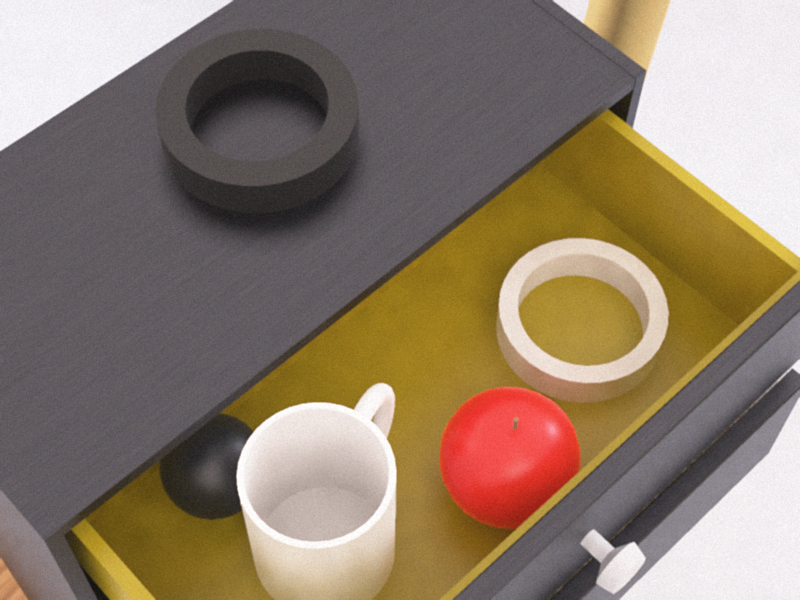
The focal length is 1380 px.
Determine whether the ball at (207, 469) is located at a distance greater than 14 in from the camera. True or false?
true
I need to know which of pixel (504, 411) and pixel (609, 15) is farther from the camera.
pixel (609, 15)
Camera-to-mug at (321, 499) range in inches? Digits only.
29.7
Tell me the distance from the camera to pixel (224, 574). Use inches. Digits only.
29.0
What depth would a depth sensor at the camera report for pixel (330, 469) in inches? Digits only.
29.1
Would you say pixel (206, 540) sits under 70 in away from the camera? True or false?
true
